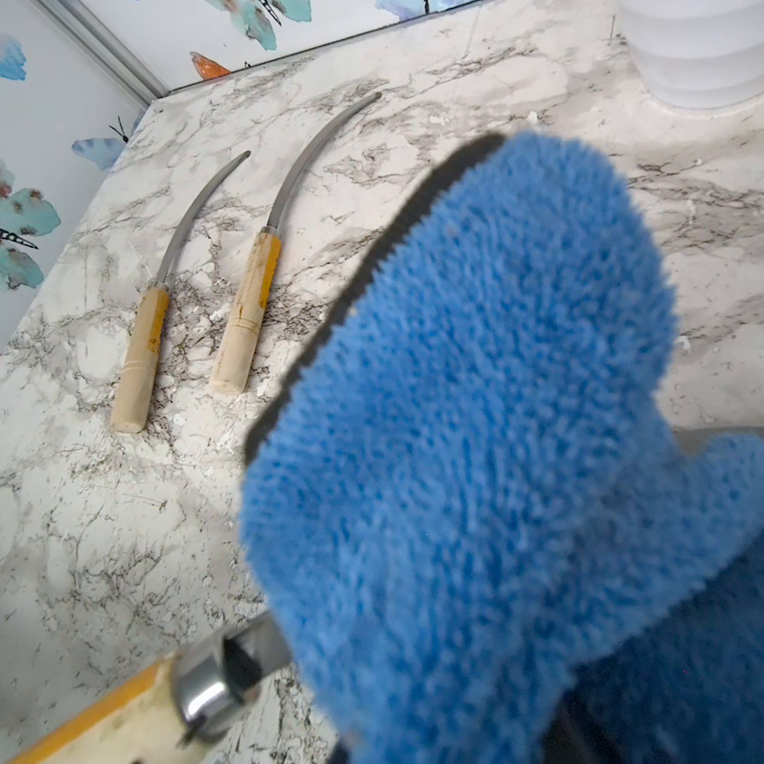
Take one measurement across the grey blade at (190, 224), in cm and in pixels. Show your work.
True span ~ 14.5 cm
Edges: (154, 279), (235, 157)
Apparent span = sqrt((235 - 154)**2 + (279 - 157)**2) = 146 px
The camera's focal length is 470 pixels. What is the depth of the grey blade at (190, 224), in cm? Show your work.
Depth = focal length * true span / apparent span = 470 * 14.5 / 146 = 46.7 cm
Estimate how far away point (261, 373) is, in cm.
35.1
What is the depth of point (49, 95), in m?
0.61
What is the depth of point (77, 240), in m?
0.58
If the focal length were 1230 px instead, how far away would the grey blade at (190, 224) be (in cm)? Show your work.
Depth = focal length * true span / apparent span = 1230 * 14.5 / 146 = 122.2 cm
